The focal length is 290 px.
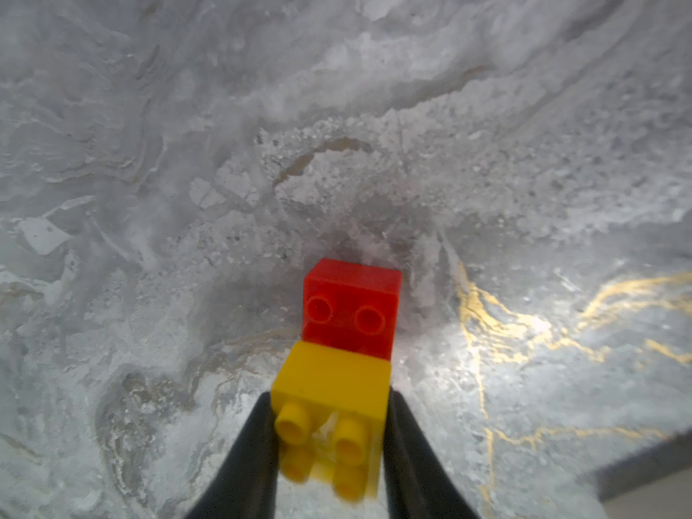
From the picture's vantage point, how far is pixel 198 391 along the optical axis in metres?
0.135

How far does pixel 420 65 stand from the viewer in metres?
0.080

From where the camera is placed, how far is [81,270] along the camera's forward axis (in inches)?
5.08

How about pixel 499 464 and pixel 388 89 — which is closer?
pixel 388 89

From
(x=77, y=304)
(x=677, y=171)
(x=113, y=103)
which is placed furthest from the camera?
(x=77, y=304)

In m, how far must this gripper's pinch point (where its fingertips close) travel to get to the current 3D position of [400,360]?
0.028

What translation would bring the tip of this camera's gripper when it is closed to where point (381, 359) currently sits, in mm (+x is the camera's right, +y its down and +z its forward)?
(16, -16, 0)

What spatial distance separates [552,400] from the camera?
102mm

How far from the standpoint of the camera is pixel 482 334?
0.323 ft

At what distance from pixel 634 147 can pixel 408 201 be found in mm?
58

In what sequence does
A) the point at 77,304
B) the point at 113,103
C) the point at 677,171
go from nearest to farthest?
the point at 677,171 < the point at 113,103 < the point at 77,304

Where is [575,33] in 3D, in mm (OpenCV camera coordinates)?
(58, -53, 73)

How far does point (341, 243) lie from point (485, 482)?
0.334ft

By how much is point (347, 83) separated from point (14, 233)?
6.74 inches

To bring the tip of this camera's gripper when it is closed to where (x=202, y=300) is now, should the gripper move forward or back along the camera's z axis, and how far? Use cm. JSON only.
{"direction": "forward", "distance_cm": 2.1}

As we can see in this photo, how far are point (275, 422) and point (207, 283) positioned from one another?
0.198 ft

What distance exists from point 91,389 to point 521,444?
0.204 m

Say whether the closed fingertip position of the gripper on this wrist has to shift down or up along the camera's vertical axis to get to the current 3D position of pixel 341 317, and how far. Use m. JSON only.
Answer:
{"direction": "up", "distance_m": 0.029}

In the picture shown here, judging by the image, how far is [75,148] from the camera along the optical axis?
0.109 meters

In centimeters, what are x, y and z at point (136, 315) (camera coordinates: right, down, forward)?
(-9.6, 2.4, 13.0)

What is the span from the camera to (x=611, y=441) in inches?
4.01

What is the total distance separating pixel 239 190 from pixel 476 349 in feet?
0.314

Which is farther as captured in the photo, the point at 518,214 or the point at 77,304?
the point at 77,304

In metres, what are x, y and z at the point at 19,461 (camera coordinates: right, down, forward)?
(-0.227, 0.131, 0.197)

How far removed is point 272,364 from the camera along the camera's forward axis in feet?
0.394

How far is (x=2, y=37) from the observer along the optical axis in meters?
0.101

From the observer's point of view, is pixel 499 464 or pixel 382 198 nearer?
pixel 382 198
